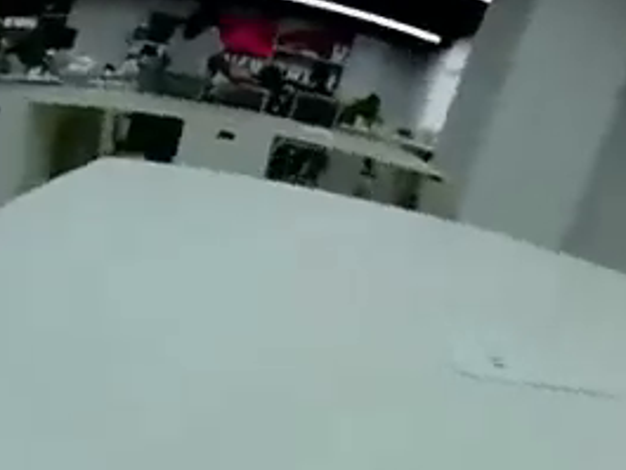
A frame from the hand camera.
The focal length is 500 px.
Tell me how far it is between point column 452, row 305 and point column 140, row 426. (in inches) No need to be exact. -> 13 inches
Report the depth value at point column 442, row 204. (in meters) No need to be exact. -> 2.91 meters
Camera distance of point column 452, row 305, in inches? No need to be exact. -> 18 inches
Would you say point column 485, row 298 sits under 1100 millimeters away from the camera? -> Yes
